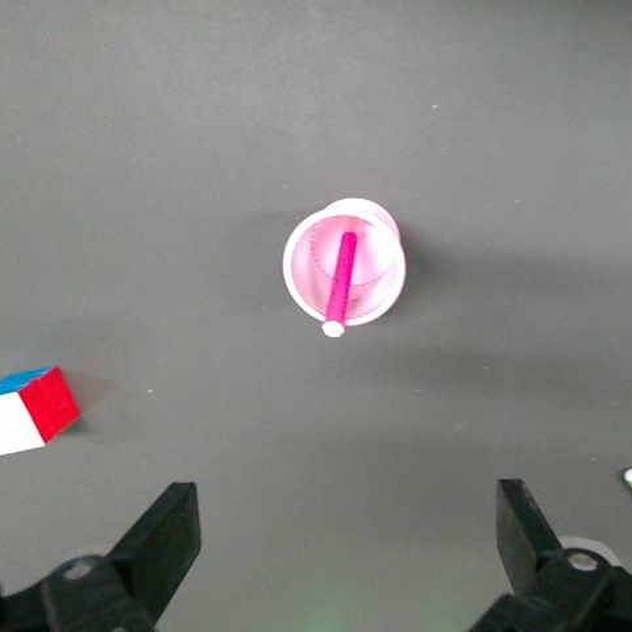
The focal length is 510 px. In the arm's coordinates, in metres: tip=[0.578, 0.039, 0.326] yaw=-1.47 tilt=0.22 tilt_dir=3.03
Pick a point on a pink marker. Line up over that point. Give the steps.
Pink marker: pixel (339, 303)
Spot straight below the gripper: (382, 310)
Error right in the picture ≈ -0.028 m
Error up in the picture ≈ 0.015 m
Picture right, in the arm's axes = (cos(yaw), sin(yaw)) = (cos(-1.47), sin(-1.47)) = (0.101, -0.995)
Picture up, in the arm's axes = (-sin(yaw), cos(yaw)) = (0.995, 0.101)
Move = error right × picture right + error up × picture up = -0.028 × (0.101, -0.995) + 0.015 × (0.995, 0.101) = (0.012, 0.029) m
Target = tip + move = (0.578, 0.039) + (0.012, 0.029) = (0.590, 0.068) m
Distance to move = √(0.012² + 0.029²) = 0.031 m
Lined up to begin with (within 0.02 m)? 0.031 ≥ 0.02, so no
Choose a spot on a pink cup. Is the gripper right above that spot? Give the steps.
Pink cup: pixel (317, 275)
Spot straight below the gripper: (382, 310)
Error right in the picture ≈ -0.059 m
Error up in the picture ≈ 0.013 m
Picture right, in the arm's axes = (cos(yaw), sin(yaw)) = (cos(-1.47), sin(-1.47)) = (0.101, -0.995)
Picture up, in the arm's axes = (-sin(yaw), cos(yaw)) = (0.995, 0.101)
Move = error right × picture right + error up × picture up = -0.059 × (0.101, -0.995) + 0.013 × (0.995, 0.101) = (0.007, 0.060) m
Target = tip + move = (0.578, 0.039) + (0.007, 0.060) = (0.585, 0.099) m
Distance to move = √(0.007² + 0.060²) = 0.060 m
Lined up (within 0.02 m)? 0.060 ≥ 0.02, so no
